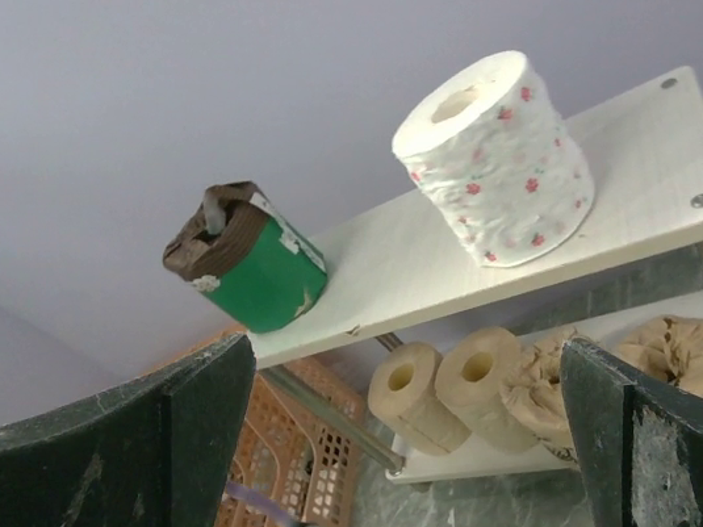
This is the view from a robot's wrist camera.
> From the camera's perspective, is 'to the left of the white roll seen at <485, 145>' a wrong description of where the green roll seen at <256, 270> is?
[A] yes
[B] no
B
> After turning this image a quarter turn counterclockwise, is the green roll seen at <256, 270> above or below the white roll seen at <485, 145>?
[A] above
[B] below
B
> Plotting raw top-origin pixel (x, y) centers on a standard y-up chart, which point sits nearer the chart's bottom, the white roll seen at <485, 145> or the green roll seen at <256, 270>?
[A] the white roll
[B] the green roll
A
> Which of the green roll seen at <256, 270> or the white roll seen at <485, 145> would a wiper moving downward from the image's top border reach sooner?
[A] the white roll
[B] the green roll
A
> In a nearest-first ordering of the green roll seen at <256, 270> and the white roll seen at <485, 145> by distance from the camera, would placing the white roll seen at <485, 145> second be correct or wrong?
[A] correct
[B] wrong
B
